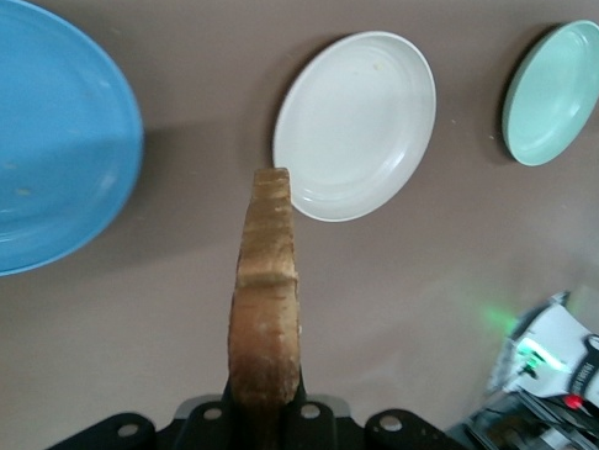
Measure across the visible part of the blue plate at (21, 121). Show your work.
Actual size ≈ 19.5 cm
Opposite edges: (21, 1), (21, 270)
Apparent size = 270 - 1 = 269 px
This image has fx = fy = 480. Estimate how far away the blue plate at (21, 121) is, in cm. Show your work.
Distance from the camera = focal length · actual size / apparent size = 480 · 19.5 / 269 = 34.8 cm
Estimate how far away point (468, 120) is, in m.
0.607
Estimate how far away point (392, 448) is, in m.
0.102
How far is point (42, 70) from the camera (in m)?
0.328
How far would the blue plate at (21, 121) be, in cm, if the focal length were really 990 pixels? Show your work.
Distance from the camera = focal length · actual size / apparent size = 990 · 19.5 / 269 = 71.8 cm
